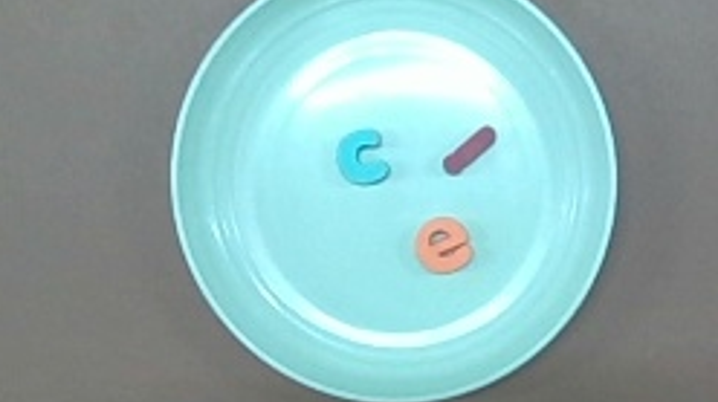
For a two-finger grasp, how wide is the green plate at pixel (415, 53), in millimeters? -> About 196 mm
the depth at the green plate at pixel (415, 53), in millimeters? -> About 506 mm
